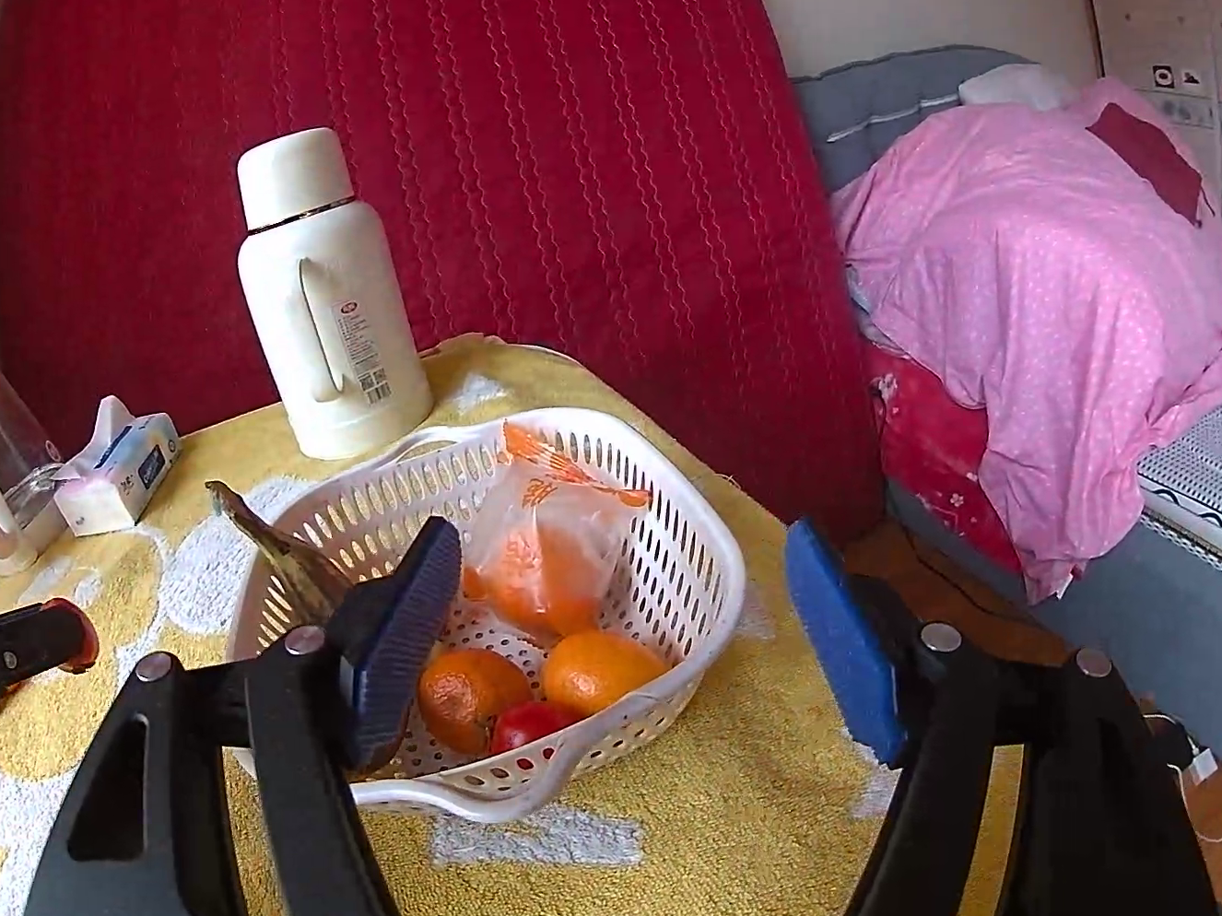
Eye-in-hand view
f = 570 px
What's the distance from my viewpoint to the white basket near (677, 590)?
19.1 cm
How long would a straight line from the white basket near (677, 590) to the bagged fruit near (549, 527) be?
5.2 cm
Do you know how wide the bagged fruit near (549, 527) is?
5.8 cm
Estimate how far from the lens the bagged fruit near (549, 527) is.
20.2 cm
